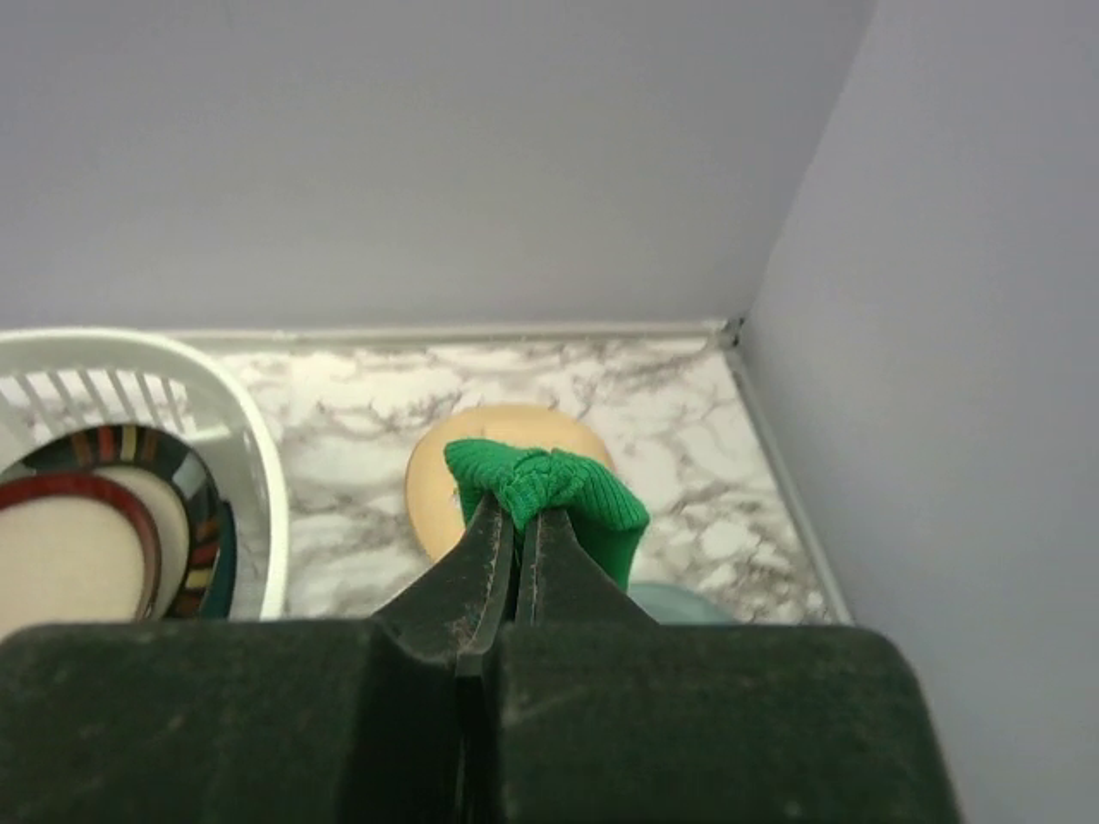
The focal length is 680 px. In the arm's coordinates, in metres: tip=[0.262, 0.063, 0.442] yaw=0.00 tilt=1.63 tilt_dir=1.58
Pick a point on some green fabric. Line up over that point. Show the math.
Green fabric: pixel (533, 481)
Where the gripper would land: (526, 504)
Offset right in the image ≈ 0.000 m
Offset up in the image ≈ -0.012 m, ignoring height (the point only appears above the landing spot because of the viewpoint)
Image right, in the arm's axes = (cos(yaw), sin(yaw)) = (cos(0.00), sin(0.00)) = (1.000, 0.000)
Image up, in the arm's axes = (-sin(yaw), cos(yaw)) = (0.000, 1.000)
Move = offset right × image right + offset up × image up = 0.000 × (1.000, 0.000) + (-0.012) × (0.000, 1.000) = (0.000, -0.012) m
Goal = tip + move = (0.262, 0.063) + (0.000, -0.012) = (0.262, 0.051) m
Distance to move = √(0.000² + (-0.012)²) = 0.012 m
Lined up to begin with (within 0.02 m)? 0.012 < 0.02, so yes
